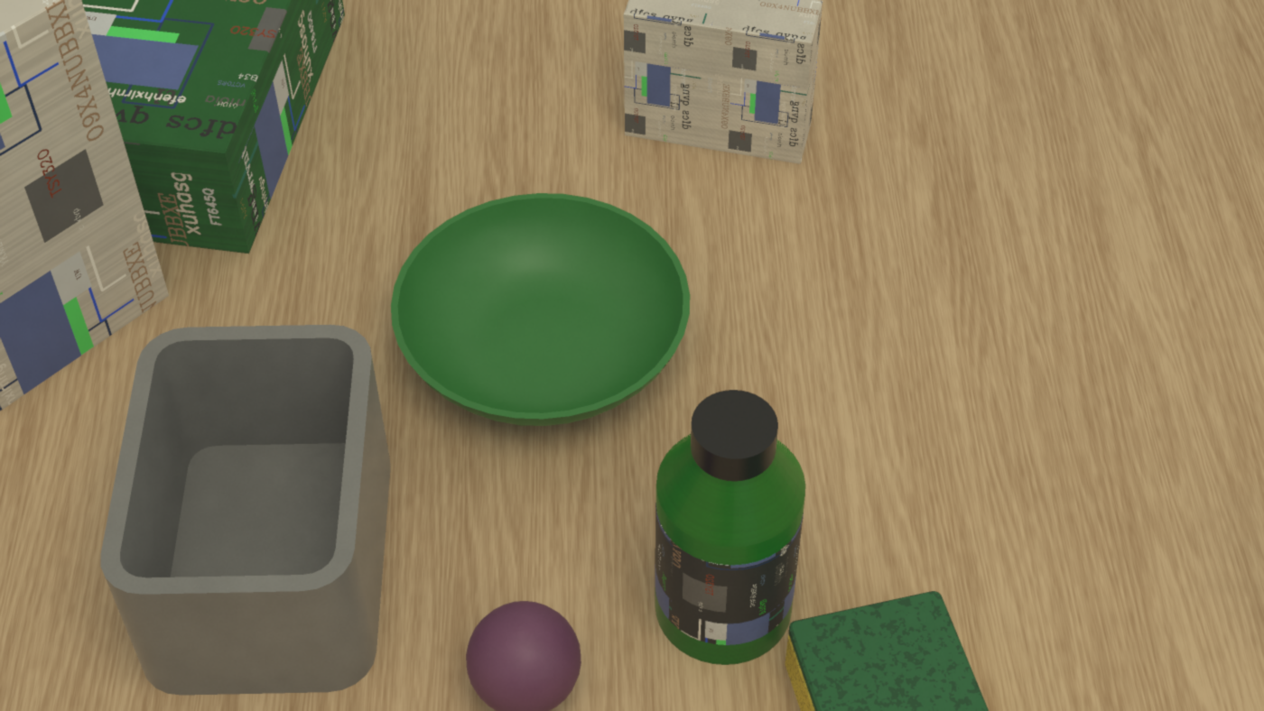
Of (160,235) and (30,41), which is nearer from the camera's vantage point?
(30,41)

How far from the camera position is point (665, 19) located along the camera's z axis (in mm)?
841

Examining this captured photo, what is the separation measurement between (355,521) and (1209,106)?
1.596 feet

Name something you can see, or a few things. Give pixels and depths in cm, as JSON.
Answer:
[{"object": "bowl", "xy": [540, 308], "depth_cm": 82.9}, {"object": "bottle", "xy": [728, 531], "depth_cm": 65.4}]

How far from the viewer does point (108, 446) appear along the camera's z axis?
78.6 centimetres

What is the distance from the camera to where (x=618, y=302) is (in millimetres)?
827

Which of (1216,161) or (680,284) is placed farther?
(1216,161)

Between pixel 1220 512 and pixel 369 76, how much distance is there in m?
0.454

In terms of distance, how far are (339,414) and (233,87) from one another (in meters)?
0.166

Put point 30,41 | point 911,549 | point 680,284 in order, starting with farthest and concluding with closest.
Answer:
point 680,284, point 911,549, point 30,41

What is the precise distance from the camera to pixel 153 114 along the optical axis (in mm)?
820

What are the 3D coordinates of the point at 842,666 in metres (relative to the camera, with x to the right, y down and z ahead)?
(0.077, 0.114, 0.684)

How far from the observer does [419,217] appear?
87.0 centimetres

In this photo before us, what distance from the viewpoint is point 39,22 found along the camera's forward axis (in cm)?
69.8

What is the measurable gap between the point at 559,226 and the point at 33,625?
0.280m

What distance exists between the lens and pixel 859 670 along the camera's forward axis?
2.241 ft

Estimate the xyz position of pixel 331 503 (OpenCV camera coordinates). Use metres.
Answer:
(-0.122, 0.061, 0.763)

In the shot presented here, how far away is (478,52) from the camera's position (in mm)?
942
